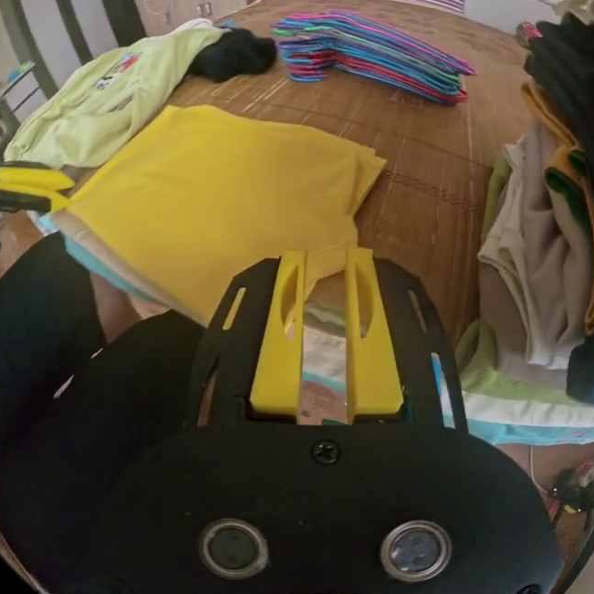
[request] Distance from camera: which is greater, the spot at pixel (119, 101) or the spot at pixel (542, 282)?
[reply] Of the spot at pixel (119, 101) and the spot at pixel (542, 282), the more remote from the camera is the spot at pixel (119, 101).
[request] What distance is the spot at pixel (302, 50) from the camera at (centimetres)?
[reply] The image puts the spot at pixel (302, 50) at a depth of 37.4 cm.
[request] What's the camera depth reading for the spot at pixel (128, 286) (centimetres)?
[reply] From where the picture was taken, the spot at pixel (128, 286) is about 30.7 cm away.
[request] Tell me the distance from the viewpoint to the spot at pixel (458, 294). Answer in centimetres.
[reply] The image puts the spot at pixel (458, 294) at a depth of 26.7 cm.
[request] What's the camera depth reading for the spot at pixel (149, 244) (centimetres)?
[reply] Measured from the camera, the spot at pixel (149, 244) is 29.2 cm away.
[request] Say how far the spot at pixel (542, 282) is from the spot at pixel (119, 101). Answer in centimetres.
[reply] The spot at pixel (542, 282) and the spot at pixel (119, 101) sit about 84.2 cm from each other.
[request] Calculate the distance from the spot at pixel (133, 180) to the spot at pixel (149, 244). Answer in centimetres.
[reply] The real-world distance between the spot at pixel (133, 180) and the spot at pixel (149, 244) is approximately 14.4 cm.
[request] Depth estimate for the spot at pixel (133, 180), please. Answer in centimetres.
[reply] From the lens, the spot at pixel (133, 180) is about 33.6 cm away.
